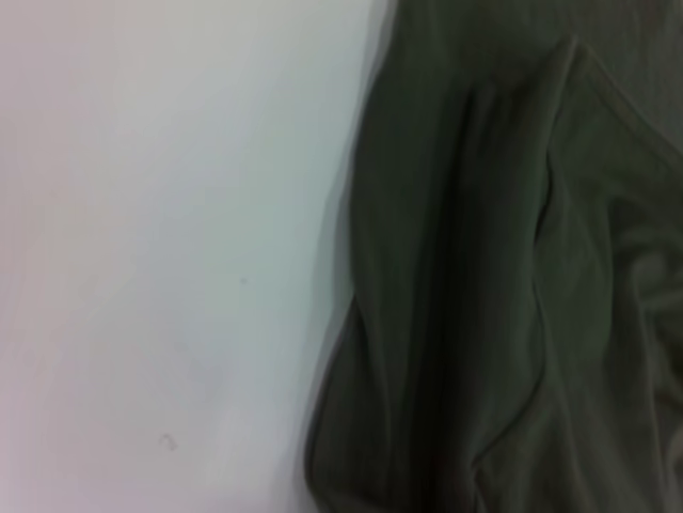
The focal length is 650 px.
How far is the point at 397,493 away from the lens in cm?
19.2

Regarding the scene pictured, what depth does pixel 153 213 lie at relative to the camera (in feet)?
0.542

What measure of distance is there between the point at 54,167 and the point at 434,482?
136 millimetres

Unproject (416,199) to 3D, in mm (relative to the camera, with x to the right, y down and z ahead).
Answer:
(28, -21, 217)

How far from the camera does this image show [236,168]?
0.183 m

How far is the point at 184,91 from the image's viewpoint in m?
0.176

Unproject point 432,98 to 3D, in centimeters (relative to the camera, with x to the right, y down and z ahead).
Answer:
(3.4, -5.7, 22.8)

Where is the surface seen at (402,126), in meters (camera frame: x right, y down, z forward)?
(0.023, -0.045, 0.221)

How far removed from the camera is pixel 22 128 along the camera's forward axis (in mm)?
149

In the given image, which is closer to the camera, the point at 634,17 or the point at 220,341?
the point at 220,341

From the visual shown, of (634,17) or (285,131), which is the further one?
(634,17)

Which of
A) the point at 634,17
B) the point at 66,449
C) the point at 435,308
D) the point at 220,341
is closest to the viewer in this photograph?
the point at 66,449

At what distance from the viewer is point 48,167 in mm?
151

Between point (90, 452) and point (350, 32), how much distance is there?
0.153 m

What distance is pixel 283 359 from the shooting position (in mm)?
182

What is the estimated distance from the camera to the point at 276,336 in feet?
0.598

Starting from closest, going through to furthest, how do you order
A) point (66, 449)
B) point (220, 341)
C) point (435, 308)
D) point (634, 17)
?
1. point (66, 449)
2. point (220, 341)
3. point (435, 308)
4. point (634, 17)

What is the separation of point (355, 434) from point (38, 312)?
9.2 cm

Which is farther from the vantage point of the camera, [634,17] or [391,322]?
[634,17]

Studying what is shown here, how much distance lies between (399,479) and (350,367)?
0.036 metres

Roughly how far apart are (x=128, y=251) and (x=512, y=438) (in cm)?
12.7

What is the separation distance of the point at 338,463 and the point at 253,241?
6.7cm

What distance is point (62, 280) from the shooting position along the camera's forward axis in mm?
149
